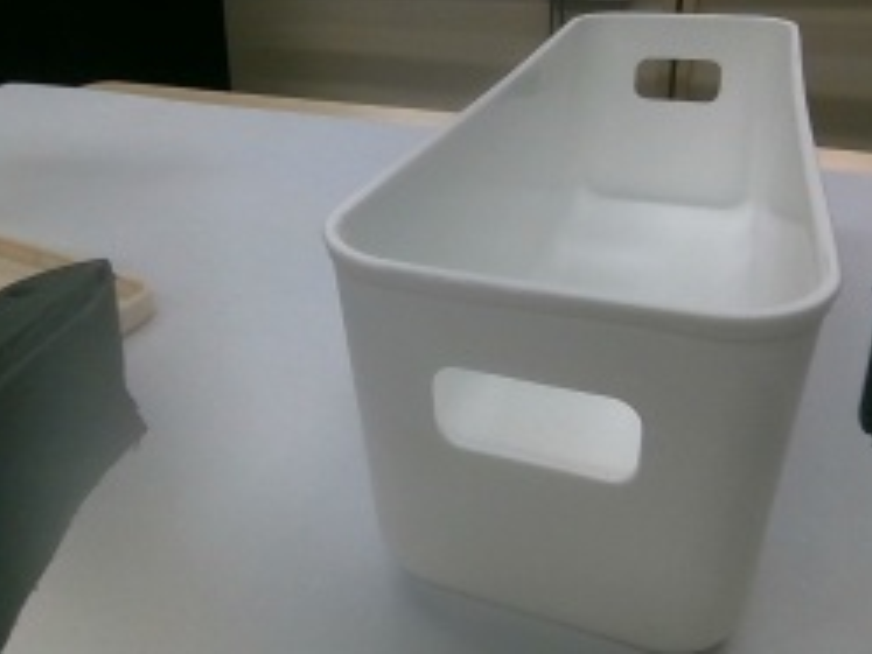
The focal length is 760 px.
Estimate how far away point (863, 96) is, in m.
1.40
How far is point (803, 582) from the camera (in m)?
0.19
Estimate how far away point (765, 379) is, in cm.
12.6
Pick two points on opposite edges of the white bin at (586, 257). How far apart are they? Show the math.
Real span ≈ 9.3 cm
Edge pixels: (355, 383), (831, 299)
Span in pixels = sqrt((831 - 355)^2 + (383 - 299)^2) = 483 px
